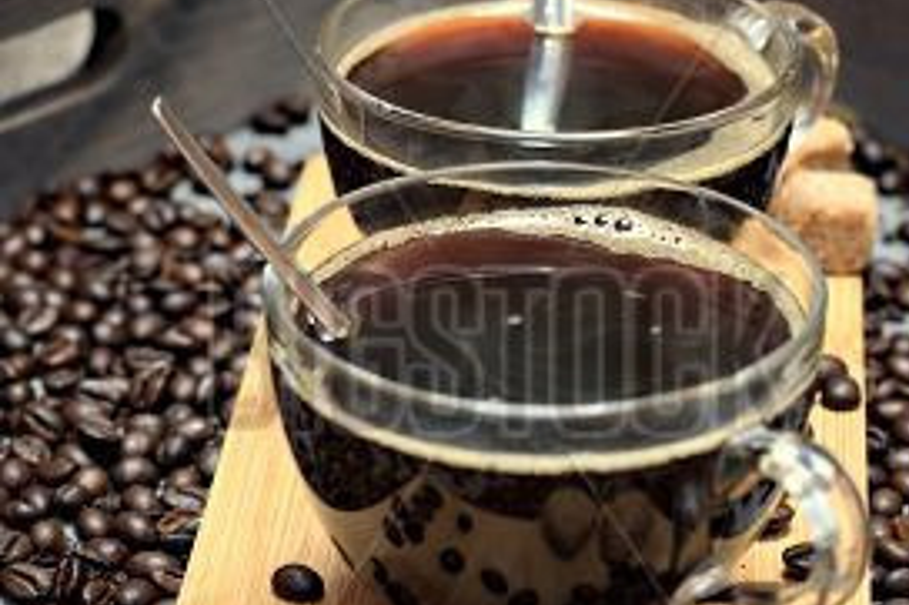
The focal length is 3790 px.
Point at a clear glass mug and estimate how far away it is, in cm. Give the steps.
Location: (573, 449)
Opposite edges: (272, 355), (860, 516)
Size in pixels = √((860 − 272)² + (516 − 355)²) = 610 px
Real size ≈ 10.7 cm
Depth = focal length × real size ÷ size in pixels = 3790 × 10.7 ÷ 610 = 66.5 cm
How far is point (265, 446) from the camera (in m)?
0.757
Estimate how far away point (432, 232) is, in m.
0.714
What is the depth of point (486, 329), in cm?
67.4
